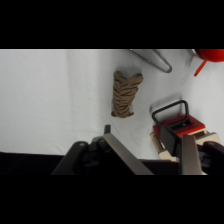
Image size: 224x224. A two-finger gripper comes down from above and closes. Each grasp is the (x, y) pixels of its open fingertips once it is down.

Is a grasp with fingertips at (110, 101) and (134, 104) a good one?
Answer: Yes

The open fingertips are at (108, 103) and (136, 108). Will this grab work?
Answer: Yes

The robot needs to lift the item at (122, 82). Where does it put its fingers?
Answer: [[109, 95], [138, 98]]

